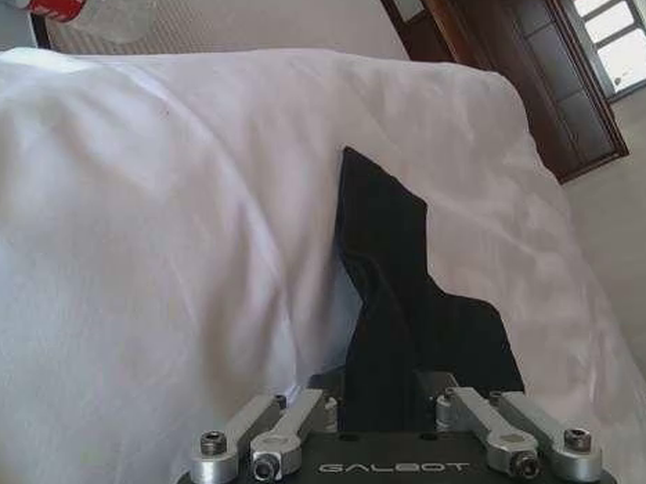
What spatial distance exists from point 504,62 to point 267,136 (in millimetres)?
2870

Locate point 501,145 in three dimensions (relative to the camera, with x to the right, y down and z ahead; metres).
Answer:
(0.307, -0.165, 0.928)

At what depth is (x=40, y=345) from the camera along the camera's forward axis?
0.12 metres

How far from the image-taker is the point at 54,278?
128mm

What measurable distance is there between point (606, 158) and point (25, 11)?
2861 millimetres

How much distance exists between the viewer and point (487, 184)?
70.4 cm

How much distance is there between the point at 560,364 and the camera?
61.0cm

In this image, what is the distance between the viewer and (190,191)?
0.17 meters

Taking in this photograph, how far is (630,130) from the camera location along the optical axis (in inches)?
119.48

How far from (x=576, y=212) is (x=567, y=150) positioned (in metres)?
0.64

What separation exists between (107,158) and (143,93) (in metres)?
0.04

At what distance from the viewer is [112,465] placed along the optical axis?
0.13 m

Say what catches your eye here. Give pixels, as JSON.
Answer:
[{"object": "black fabric", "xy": [392, 295]}]

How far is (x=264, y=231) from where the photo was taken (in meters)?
0.19

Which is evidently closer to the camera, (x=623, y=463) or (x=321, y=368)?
(x=321, y=368)

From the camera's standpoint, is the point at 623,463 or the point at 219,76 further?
the point at 623,463

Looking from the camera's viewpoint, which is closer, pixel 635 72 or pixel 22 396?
pixel 22 396

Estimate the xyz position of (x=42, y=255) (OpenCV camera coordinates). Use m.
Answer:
(-0.064, 0.003, 0.127)
